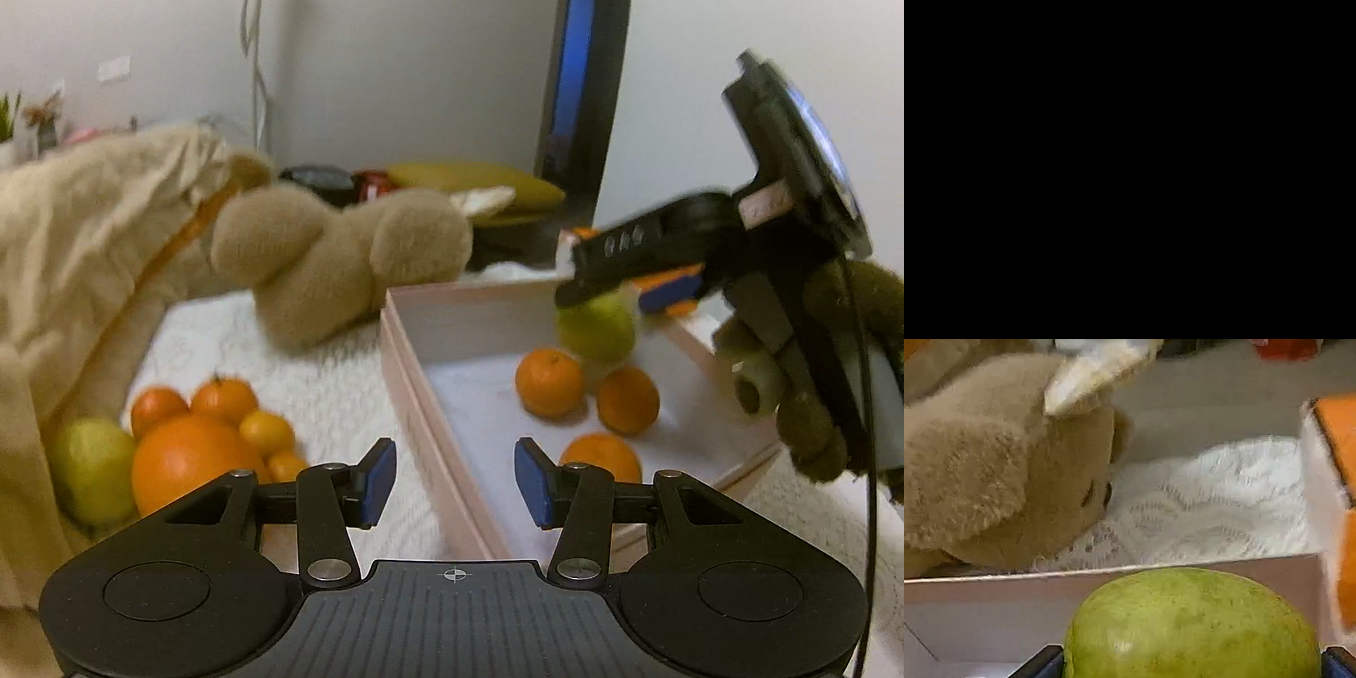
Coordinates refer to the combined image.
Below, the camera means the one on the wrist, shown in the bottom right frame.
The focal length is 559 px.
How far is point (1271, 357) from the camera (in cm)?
141.3
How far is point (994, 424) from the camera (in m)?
0.23
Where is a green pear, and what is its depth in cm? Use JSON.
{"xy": [1189, 672], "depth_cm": 10.9}
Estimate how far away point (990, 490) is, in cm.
22.5
